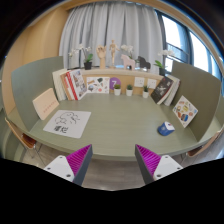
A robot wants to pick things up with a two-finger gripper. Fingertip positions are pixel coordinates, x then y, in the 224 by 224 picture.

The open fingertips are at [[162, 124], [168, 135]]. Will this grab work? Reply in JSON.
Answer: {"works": true}

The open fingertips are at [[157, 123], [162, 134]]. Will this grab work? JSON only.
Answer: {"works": false, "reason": "slips"}

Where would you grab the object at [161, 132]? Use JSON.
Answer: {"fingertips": [[161, 124], [169, 135]]}

